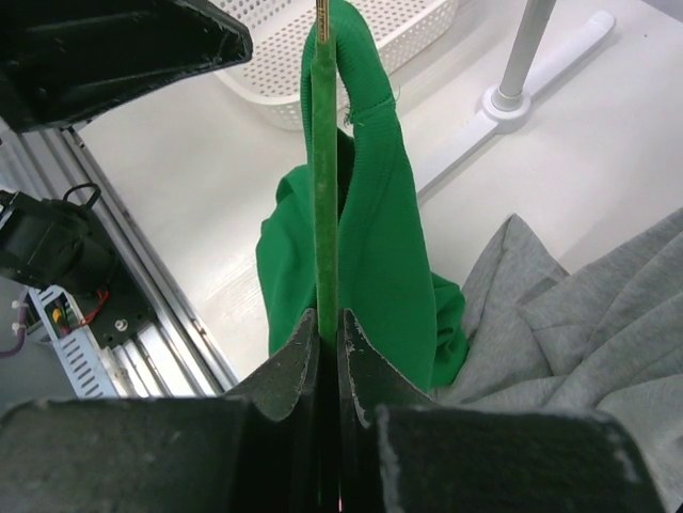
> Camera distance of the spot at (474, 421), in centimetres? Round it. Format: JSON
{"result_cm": 3}
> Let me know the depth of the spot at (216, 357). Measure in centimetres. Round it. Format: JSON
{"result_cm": 46}
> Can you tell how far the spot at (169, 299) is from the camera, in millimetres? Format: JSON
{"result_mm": 491}
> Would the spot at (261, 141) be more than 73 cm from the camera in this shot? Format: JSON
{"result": false}
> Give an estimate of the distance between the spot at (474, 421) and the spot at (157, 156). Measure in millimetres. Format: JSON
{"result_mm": 618}
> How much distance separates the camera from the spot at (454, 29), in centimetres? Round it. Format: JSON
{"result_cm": 58}
